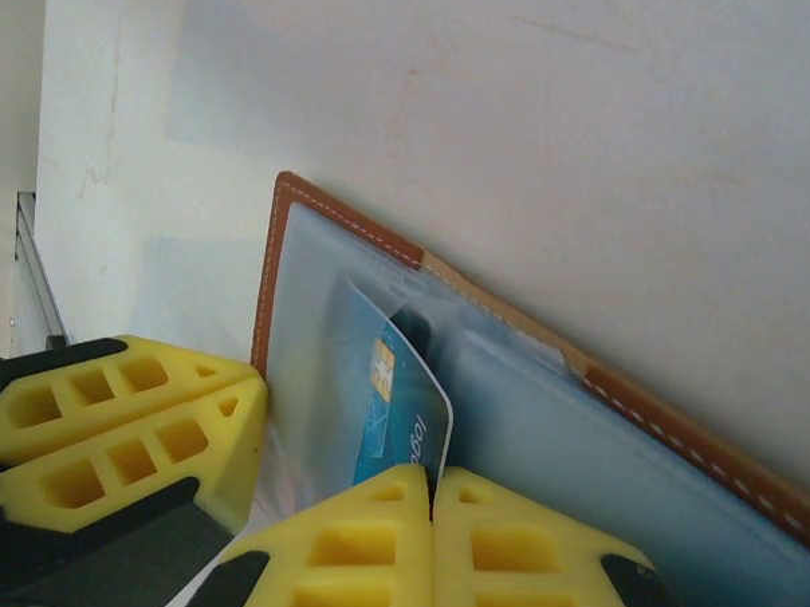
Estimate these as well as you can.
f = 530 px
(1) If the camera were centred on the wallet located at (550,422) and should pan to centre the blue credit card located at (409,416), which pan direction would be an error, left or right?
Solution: right
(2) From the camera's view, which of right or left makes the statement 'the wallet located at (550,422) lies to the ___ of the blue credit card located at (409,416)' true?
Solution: right
